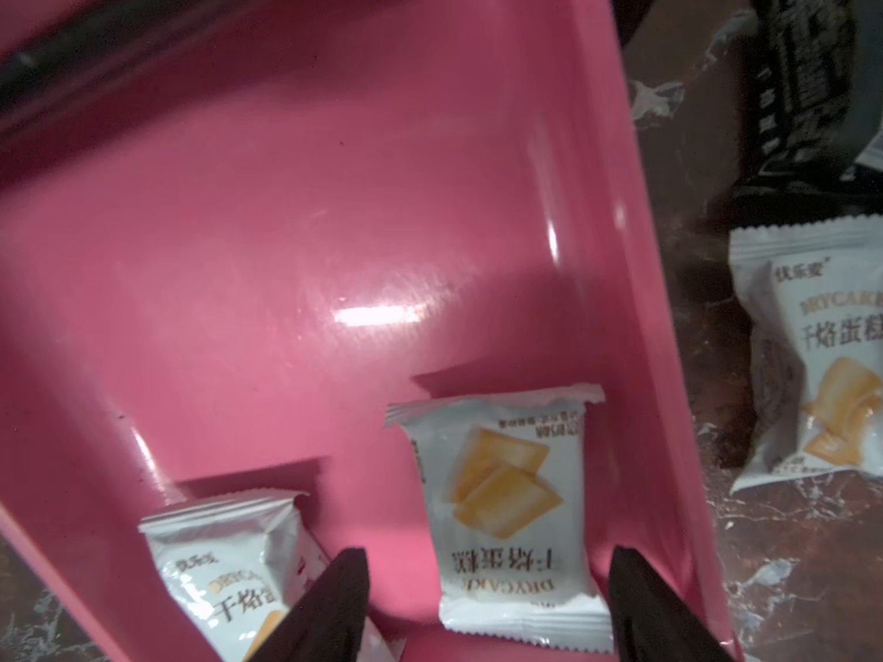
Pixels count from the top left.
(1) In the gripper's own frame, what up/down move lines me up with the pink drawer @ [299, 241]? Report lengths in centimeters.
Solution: Up 6.4 cm.
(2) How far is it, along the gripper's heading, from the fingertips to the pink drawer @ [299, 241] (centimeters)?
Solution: Approx. 4.1 cm.
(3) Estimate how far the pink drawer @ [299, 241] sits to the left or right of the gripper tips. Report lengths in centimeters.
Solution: Left 5.0 cm.
